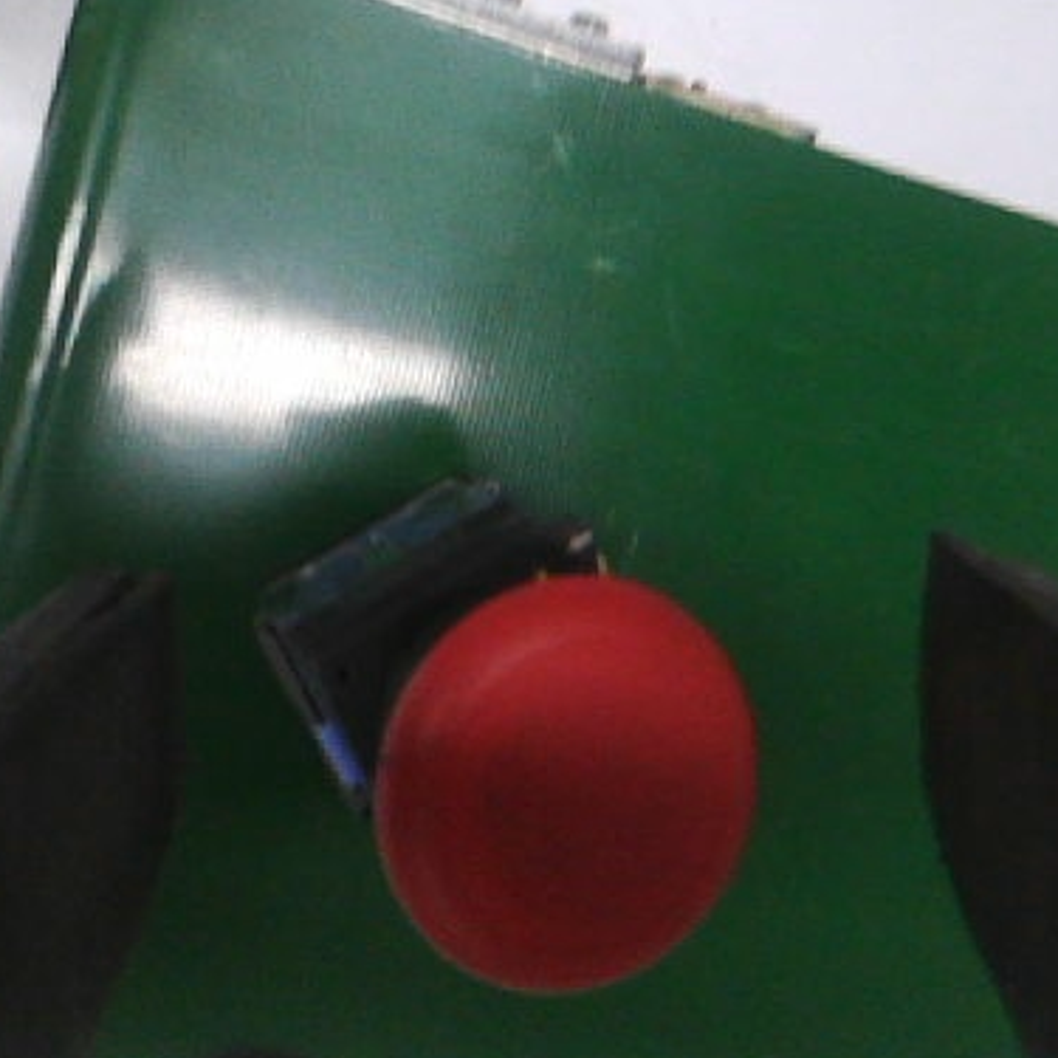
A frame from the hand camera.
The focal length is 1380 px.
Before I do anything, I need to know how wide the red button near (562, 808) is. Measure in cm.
3.7 cm

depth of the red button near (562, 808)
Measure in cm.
12.8 cm

